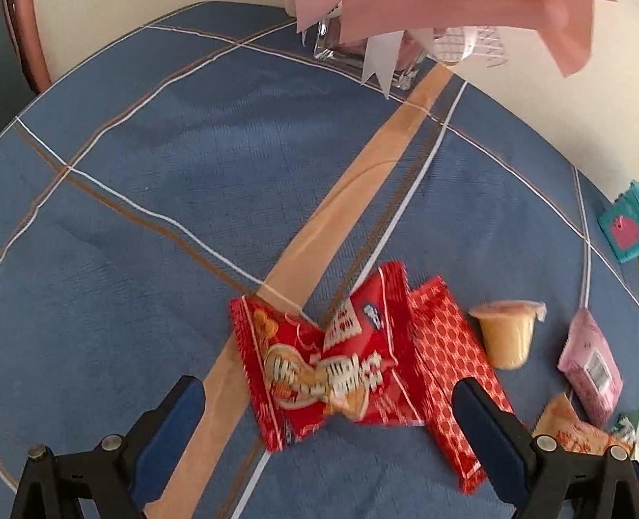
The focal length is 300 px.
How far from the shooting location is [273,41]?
10.87 inches

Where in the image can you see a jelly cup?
[507,333]

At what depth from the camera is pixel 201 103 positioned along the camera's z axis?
0.21 metres

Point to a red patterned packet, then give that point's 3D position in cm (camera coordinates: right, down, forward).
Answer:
(451, 374), at (7.2, 6.1, 14.4)

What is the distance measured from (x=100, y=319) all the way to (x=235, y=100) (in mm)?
189

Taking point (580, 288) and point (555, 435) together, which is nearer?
point (555, 435)

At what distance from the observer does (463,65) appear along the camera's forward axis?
12.17 inches

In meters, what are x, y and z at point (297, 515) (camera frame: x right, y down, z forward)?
(-0.012, 0.124, 0.107)

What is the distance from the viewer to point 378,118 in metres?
0.23

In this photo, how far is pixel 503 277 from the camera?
18.7 centimetres

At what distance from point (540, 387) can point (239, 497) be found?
0.20m

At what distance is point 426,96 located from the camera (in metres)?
0.27

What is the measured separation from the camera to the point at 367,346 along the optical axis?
4.24 inches

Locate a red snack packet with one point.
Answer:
[328,360]

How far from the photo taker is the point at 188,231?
160 mm

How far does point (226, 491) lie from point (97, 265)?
0.14 m

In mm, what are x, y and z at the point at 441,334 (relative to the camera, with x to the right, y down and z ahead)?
(68, 41, 154)

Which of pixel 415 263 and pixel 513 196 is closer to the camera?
pixel 415 263

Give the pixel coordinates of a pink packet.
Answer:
[591,367]

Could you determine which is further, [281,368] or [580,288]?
[580,288]
